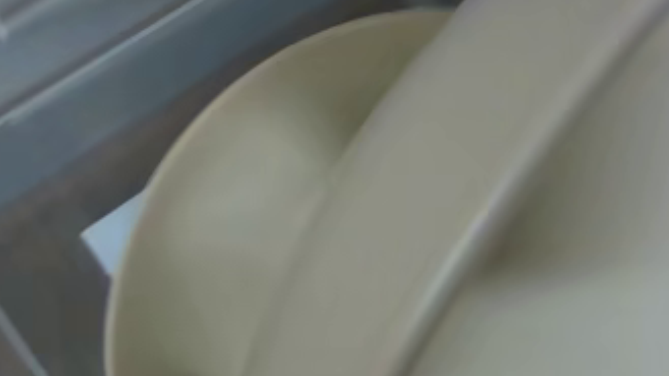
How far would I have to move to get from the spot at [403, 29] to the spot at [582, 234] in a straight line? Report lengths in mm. Straight line: 129 mm.
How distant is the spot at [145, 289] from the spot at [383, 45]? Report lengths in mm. Around 116 mm.
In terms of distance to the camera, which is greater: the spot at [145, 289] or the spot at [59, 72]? That's the spot at [59, 72].
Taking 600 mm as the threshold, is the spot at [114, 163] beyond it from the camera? no
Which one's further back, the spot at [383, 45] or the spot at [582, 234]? The spot at [383, 45] lies farther out.
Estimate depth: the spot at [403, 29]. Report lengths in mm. 237 mm from the camera.
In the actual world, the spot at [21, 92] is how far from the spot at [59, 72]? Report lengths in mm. It's about 17 mm.
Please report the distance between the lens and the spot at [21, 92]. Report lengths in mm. Roughly 247 mm from the viewpoint.
